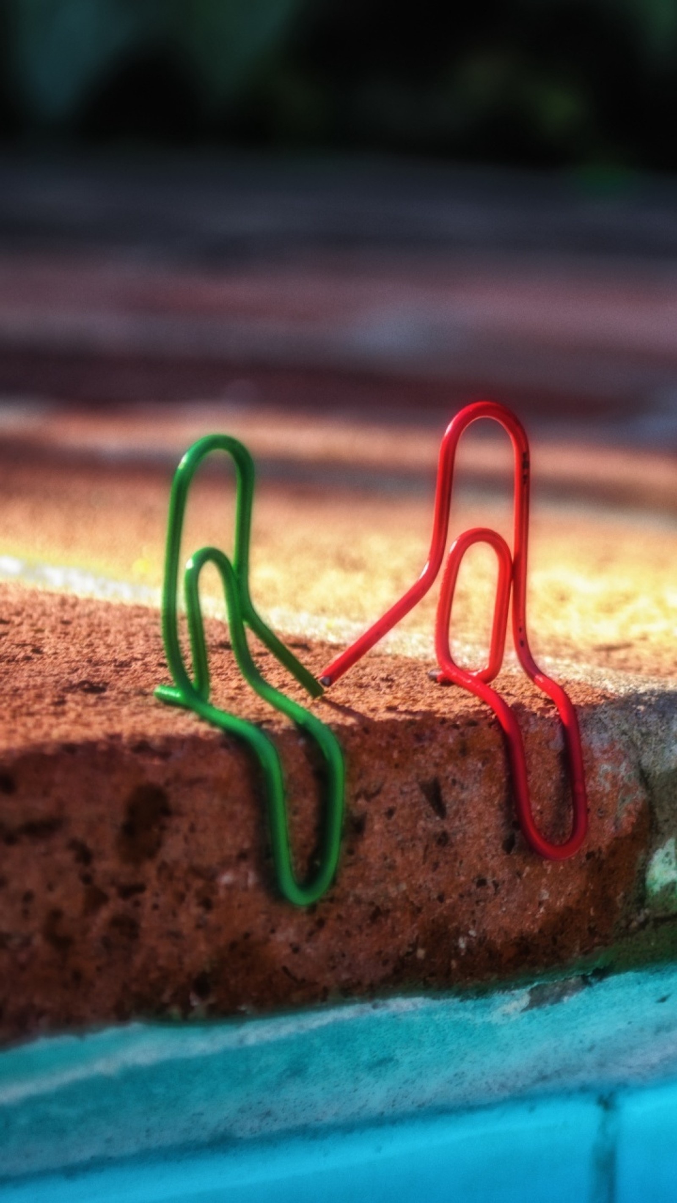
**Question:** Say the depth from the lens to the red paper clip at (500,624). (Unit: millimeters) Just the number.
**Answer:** 141

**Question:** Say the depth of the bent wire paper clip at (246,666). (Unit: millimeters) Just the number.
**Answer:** 136

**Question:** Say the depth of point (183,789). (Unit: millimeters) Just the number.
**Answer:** 128

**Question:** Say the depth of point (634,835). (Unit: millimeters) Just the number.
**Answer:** 141

